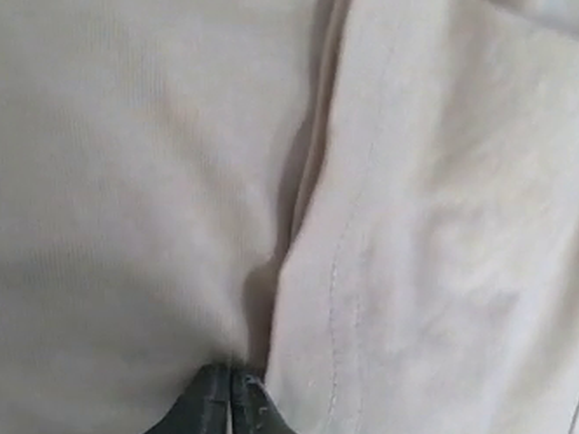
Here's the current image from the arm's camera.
What's the distance from my viewpoint to the spot at x=37, y=326?
[1] 84 millimeters
[2] 55 millimeters
[3] 193 millimeters
[4] 127 millimeters
[4]
how far is it the spot at x=527, y=342 to the spot at x=525, y=187
[1] 44 millimeters
[2] 27 millimeters
[3] 16 millimeters
[4] 73 millimeters
[1]
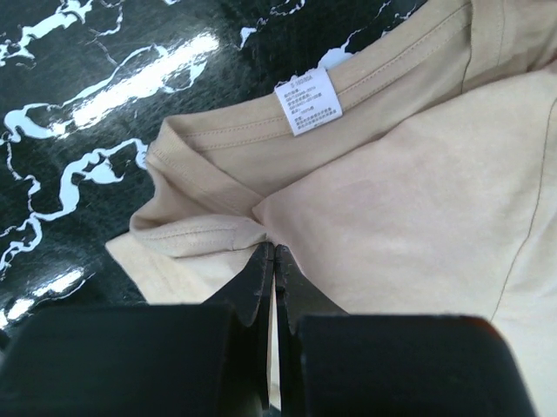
What's the distance from my viewpoint to the spot at x=280, y=26?
[1] 182 millimeters
[2] 87 millimeters
[3] 42 millimeters
[1]
how far is it the spot at x=82, y=103 to the spot at x=82, y=73
I need it in mm.
16 millimeters
